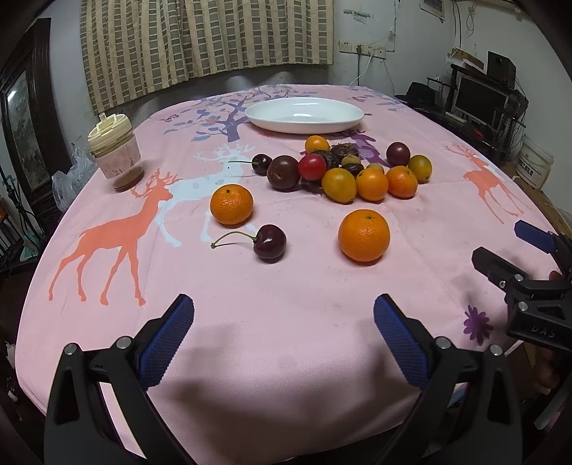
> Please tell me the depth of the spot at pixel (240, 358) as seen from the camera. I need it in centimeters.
13.1
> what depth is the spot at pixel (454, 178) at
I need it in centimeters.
27.3
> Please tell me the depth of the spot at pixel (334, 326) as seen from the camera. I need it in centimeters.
14.4
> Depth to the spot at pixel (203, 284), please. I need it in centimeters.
17.4
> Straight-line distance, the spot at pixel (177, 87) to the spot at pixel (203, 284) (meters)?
1.282
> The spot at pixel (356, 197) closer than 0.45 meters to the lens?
Yes.
